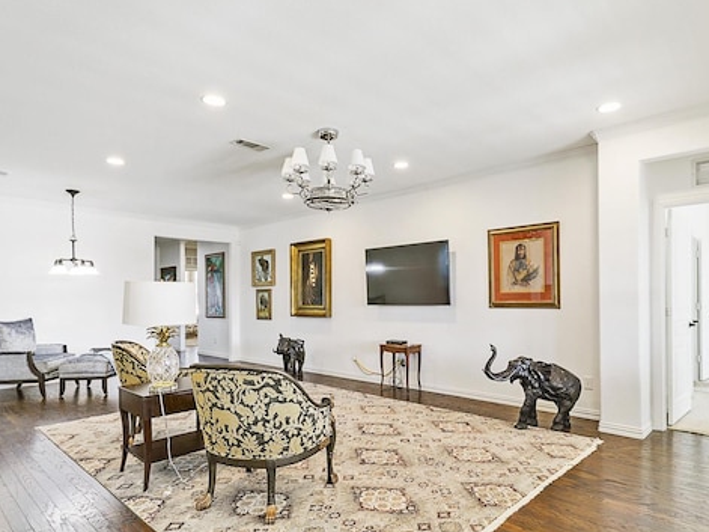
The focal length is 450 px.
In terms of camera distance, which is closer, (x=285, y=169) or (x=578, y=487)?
(x=578, y=487)

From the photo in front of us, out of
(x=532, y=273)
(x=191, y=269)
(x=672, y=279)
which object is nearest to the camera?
(x=672, y=279)

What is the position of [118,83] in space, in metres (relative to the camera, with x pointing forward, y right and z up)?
(3.24, -1.57, 1.21)

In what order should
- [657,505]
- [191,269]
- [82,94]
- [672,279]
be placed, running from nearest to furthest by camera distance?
1. [657,505]
2. [82,94]
3. [672,279]
4. [191,269]

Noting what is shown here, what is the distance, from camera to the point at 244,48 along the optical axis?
278 centimetres

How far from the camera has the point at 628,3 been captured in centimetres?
229

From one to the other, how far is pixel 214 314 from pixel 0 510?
704 cm

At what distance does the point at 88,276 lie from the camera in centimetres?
748

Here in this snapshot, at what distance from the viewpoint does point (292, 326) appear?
26.4 ft

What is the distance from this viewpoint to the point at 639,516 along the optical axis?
93.6 inches

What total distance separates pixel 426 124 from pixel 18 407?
18.3ft

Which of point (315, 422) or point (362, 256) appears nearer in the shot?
point (315, 422)

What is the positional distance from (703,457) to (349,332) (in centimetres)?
470

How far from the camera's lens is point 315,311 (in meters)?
7.52

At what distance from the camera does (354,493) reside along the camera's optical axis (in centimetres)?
279

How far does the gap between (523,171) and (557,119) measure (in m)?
1.32

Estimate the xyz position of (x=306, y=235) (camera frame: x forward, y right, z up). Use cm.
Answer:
(783, -80, 49)

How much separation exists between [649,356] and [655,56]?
2567 millimetres

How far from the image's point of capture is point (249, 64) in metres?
2.96

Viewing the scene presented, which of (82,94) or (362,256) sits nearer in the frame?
(82,94)

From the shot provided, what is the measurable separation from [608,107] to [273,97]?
2589 mm

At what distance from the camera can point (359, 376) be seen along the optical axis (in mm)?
6822

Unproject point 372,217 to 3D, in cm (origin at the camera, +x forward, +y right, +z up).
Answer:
(674, 29, 69)
